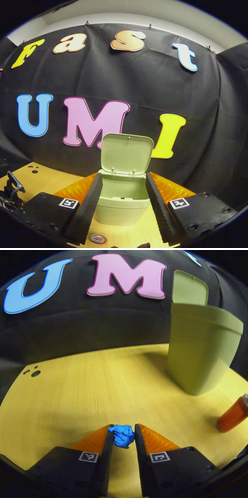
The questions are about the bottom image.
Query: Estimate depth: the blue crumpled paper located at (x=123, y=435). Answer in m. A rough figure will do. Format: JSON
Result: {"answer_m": 0.11}
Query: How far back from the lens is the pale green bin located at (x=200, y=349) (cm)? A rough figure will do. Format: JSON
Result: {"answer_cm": 22}
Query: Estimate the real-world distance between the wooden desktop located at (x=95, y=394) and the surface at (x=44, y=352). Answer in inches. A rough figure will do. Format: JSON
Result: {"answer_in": 16}
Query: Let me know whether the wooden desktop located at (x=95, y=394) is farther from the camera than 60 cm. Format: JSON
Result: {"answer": false}
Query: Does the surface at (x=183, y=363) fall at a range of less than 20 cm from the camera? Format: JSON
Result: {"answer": false}
